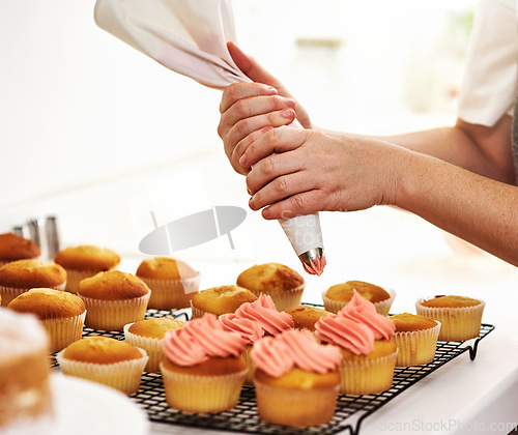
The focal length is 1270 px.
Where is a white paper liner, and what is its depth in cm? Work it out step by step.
Location: (108, 372)
Opposite edges: (59, 366), (141, 375)
Apparent span = √((141 − 59)² + (375 − 366)²) = 82 px
Real span ≈ 6.1 cm
Depth = focal length × real span ÷ apparent span = 1270 × 6.1 ÷ 82 = 94.5 cm
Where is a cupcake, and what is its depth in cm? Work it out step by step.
Location: (362, 346)
Opposite edges: (353, 293), (376, 393)
Apparent span = √((376 − 353)² + (393 − 293)²) = 103 px
Real span ≈ 7.9 cm
Depth = focal length × real span ÷ apparent span = 1270 × 7.9 ÷ 103 = 97.4 cm
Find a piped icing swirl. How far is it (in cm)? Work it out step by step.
Location: (294, 353)
Opposite edges: (252, 352), (341, 355)
Apparent span = √((341 − 252)² + (355 − 352)²) = 89 px
Real span ≈ 6.4 cm
Depth = focal length × real span ÷ apparent span = 1270 × 6.4 ÷ 89 = 91.3 cm
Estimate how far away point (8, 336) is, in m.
0.751
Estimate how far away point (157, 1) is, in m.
1.041
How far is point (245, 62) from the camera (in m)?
1.097
